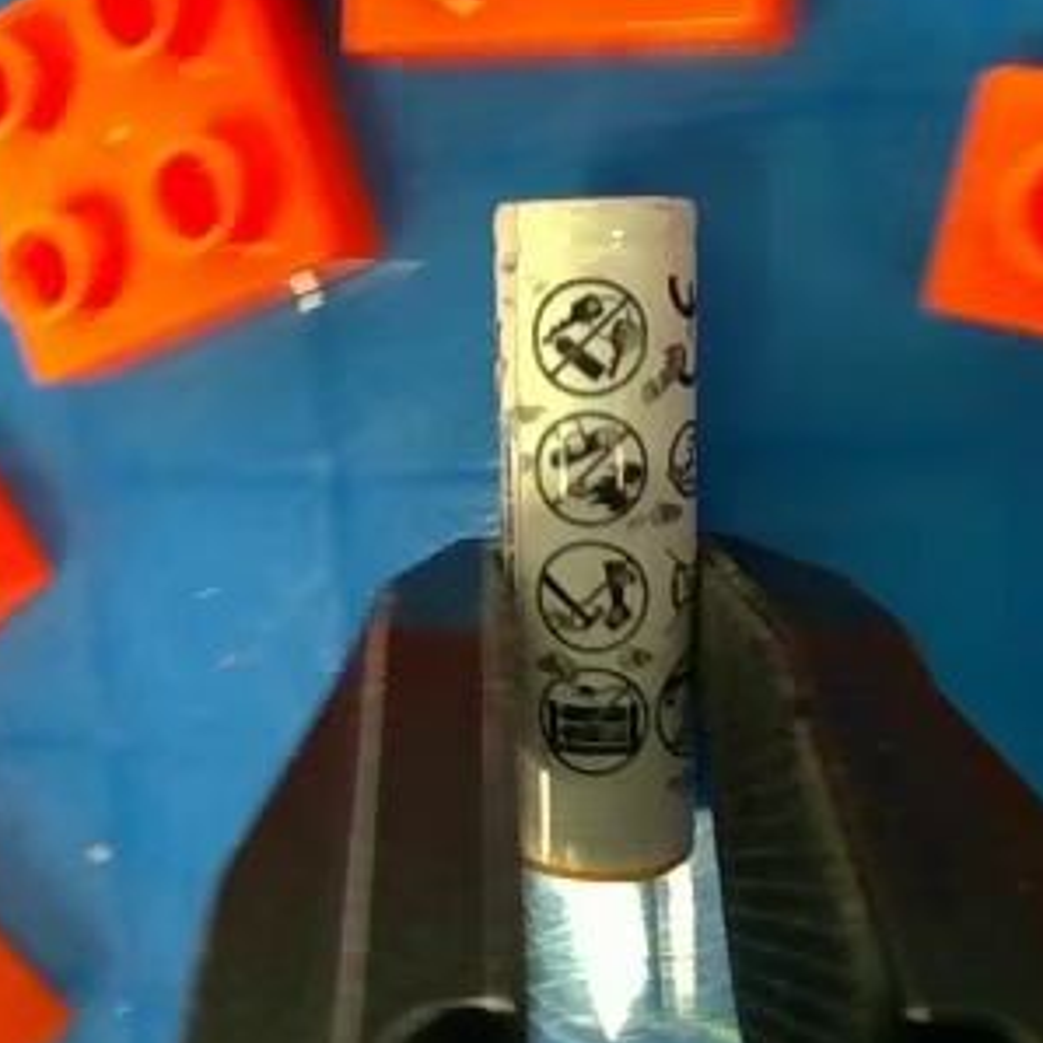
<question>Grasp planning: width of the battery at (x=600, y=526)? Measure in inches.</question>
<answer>0.5 inches</answer>
